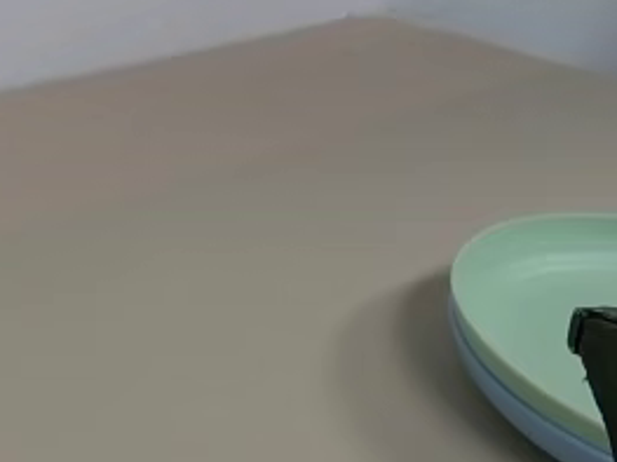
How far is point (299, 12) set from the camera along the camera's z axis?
810 mm

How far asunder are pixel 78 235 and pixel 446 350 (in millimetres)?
179

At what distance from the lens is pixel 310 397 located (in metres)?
0.339

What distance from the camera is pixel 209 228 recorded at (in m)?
0.452

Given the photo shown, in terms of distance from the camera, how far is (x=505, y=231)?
41.6 cm

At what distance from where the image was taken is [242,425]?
321 millimetres

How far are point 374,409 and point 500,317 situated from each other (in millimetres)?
71

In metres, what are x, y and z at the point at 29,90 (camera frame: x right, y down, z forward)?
(-0.186, -0.095, 0.602)

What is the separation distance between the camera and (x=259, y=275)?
1.365ft

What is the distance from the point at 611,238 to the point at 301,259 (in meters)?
0.137

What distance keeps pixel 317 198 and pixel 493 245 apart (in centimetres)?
11.5

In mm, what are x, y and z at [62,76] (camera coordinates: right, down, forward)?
(-182, -115, 670)

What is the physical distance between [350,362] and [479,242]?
82 mm

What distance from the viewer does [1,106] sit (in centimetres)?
57.3

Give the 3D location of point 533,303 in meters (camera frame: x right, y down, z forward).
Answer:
(0.090, 0.030, 0.390)

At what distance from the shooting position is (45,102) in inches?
23.12

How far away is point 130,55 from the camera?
707mm
